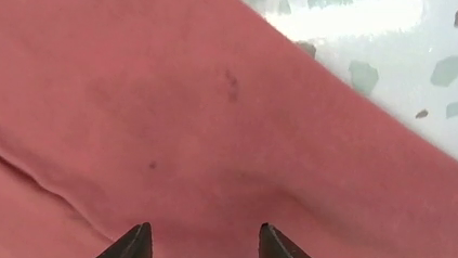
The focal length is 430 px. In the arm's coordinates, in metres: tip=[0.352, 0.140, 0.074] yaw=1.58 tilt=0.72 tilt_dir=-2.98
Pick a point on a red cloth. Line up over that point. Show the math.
Red cloth: pixel (63, 88)
Spot straight below the gripper: (220, 202)
Error right in the image ≈ -0.074 m
Error up in the image ≈ 0.054 m
Image right, in the arm's axes = (cos(yaw), sin(yaw)) = (cos(1.58), sin(1.58)) = (-0.009, 1.000)
Image up, in the arm's axes = (-sin(yaw), cos(yaw)) = (-1.000, -0.009)
Move = error right × image right + error up × image up = -0.074 × (-0.009, 1.000) + 0.054 × (-1.000, -0.009) = (-0.053, -0.074) m
Goal = tip + move = (0.352, 0.140) + (-0.053, -0.074) = (0.299, 0.066) m
Distance to move = √((-0.053)² + (-0.074)²) = 0.091 m
Already lined up (within 0.02 m)? 0.091 ≥ 0.02, so no
